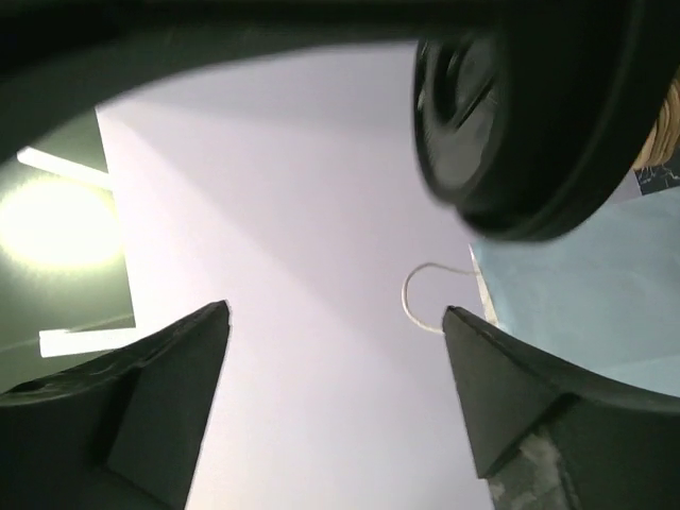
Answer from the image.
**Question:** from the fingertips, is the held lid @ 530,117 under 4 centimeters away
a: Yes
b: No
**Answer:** b

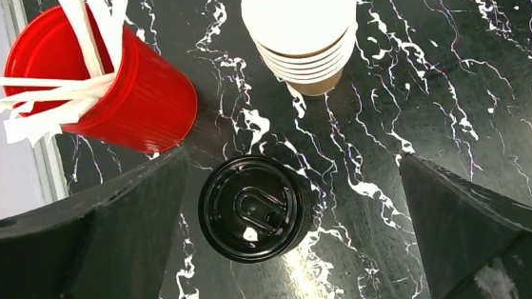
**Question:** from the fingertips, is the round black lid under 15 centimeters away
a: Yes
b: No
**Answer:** b

